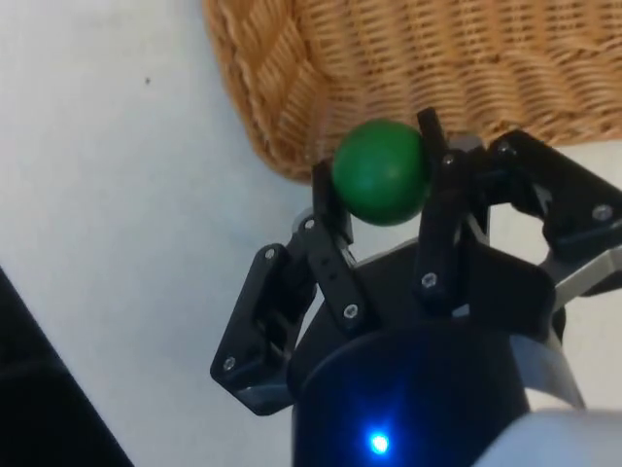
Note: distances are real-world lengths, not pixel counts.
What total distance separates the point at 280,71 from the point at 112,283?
228 millimetres

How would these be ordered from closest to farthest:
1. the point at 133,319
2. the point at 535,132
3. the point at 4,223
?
the point at 535,132 < the point at 4,223 < the point at 133,319

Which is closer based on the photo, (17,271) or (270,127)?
(270,127)

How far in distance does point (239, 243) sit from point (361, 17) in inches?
6.94

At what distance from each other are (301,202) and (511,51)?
15.4 centimetres

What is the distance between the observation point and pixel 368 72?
0.32m

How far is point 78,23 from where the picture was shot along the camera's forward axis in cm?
33.4

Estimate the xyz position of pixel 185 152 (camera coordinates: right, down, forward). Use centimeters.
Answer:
(-8.1, -5.8, 37.5)

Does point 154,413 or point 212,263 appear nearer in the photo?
point 212,263

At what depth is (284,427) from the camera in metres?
0.52

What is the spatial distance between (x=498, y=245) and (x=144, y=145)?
0.786ft

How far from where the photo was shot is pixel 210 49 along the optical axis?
0.34 meters

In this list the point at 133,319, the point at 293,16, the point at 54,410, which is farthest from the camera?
the point at 54,410

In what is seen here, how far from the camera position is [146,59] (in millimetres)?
343

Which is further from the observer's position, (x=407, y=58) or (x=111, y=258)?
(x=111, y=258)

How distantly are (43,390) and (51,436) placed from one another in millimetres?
168

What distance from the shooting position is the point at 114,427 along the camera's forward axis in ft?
1.79

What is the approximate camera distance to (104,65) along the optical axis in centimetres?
34.7

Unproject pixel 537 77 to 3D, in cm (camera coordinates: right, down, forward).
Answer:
(11.4, -8.4, 30.2)

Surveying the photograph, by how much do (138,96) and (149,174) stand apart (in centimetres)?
5.3

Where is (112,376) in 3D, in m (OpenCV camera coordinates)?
(-0.170, 0.112, 0.505)

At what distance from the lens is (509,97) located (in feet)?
0.98

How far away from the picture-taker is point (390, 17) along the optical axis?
30.2cm
